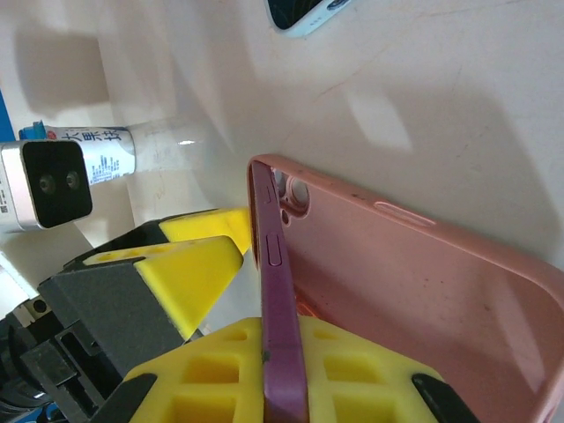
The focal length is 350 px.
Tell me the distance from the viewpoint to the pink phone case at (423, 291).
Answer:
Estimated at 11.4 centimeters.
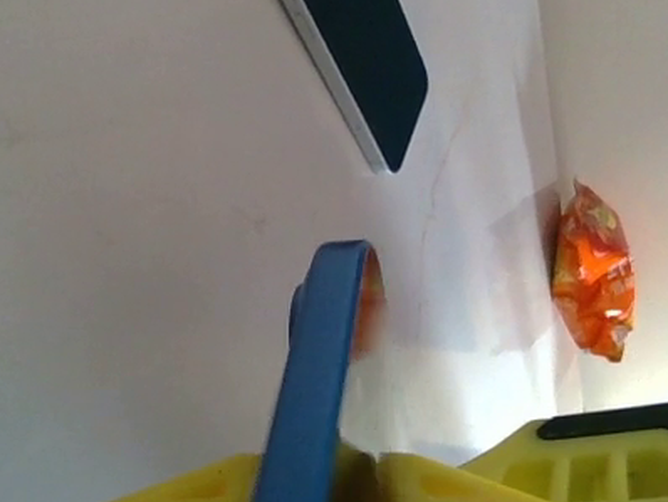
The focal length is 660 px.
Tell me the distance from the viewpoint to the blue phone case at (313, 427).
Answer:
Estimated at 6.7 centimeters.
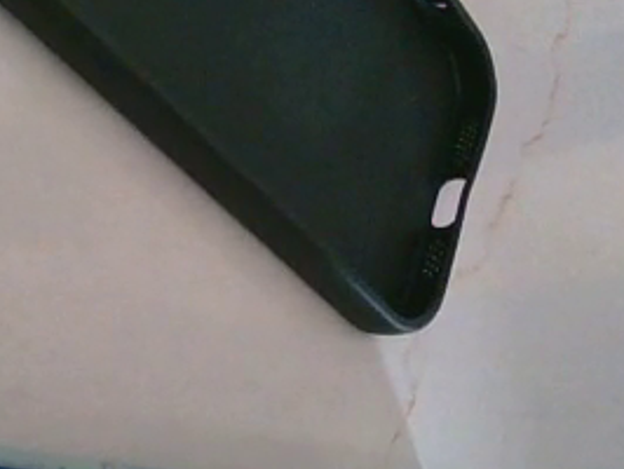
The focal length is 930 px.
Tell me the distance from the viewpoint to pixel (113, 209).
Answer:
Estimated at 13.4 centimeters.
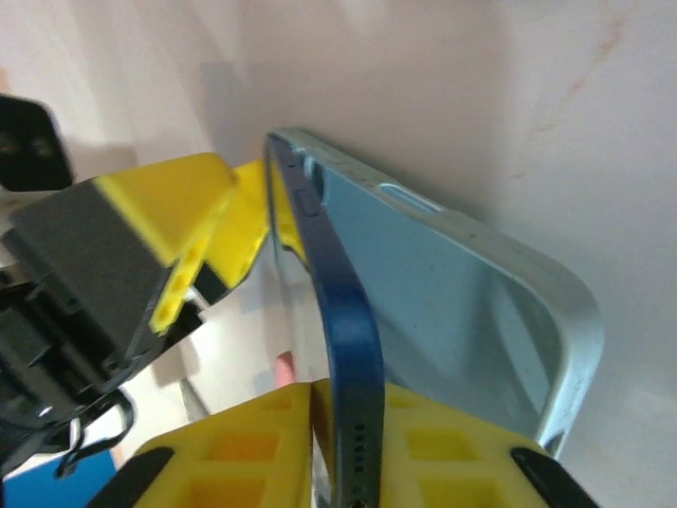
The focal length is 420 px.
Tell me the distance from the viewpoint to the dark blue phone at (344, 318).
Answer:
Estimated at 6.2 centimeters.
